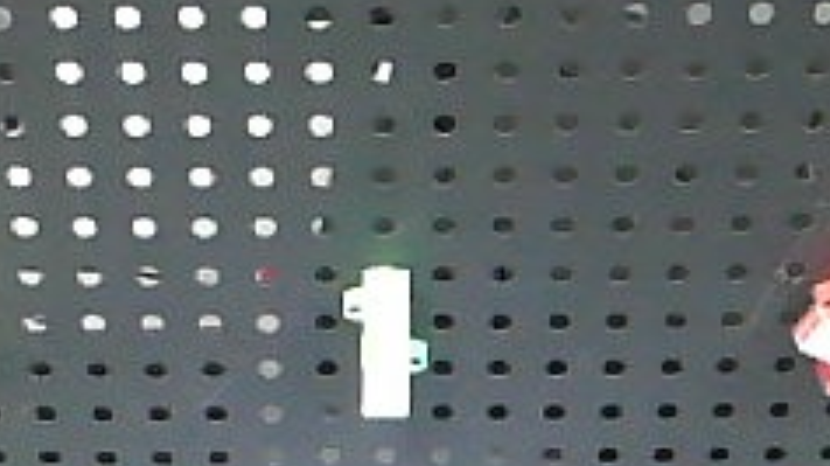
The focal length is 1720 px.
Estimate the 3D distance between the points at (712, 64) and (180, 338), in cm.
16.3
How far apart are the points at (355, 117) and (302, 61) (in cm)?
2.1
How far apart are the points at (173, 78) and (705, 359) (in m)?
0.167
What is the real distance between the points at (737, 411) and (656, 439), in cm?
2.4
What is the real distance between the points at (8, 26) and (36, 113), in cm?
2.5
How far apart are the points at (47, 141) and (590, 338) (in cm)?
15.6
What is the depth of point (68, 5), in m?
0.426
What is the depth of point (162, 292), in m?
0.465
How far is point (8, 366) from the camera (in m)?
0.478
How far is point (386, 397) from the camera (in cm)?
46.0
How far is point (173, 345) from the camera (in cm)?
47.2
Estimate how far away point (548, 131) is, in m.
0.443
